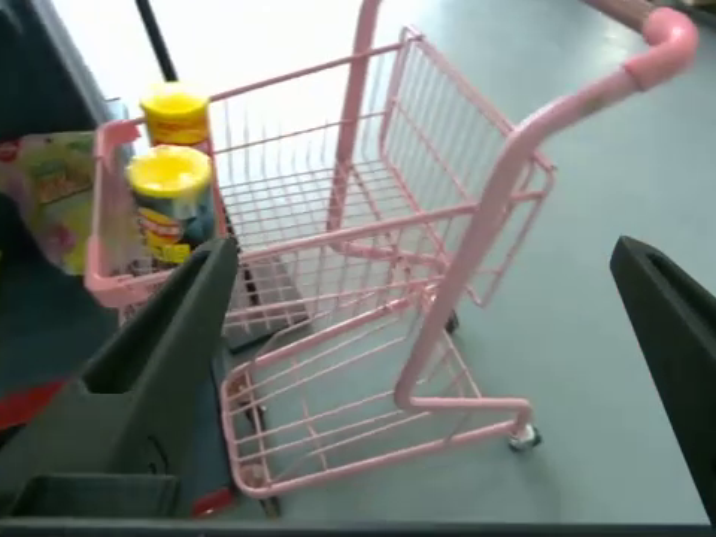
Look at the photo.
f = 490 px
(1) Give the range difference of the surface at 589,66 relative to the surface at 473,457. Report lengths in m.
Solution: 1.22 m.
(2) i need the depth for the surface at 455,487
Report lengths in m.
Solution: 1.08 m.
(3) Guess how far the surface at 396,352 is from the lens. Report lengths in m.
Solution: 1.27 m.
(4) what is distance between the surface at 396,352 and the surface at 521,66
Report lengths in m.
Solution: 1.78 m.
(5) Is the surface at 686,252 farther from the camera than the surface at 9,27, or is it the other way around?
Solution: The surface at 686,252.
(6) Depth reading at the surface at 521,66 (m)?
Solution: 2.36 m.
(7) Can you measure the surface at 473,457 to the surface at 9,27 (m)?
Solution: 1.13 m.
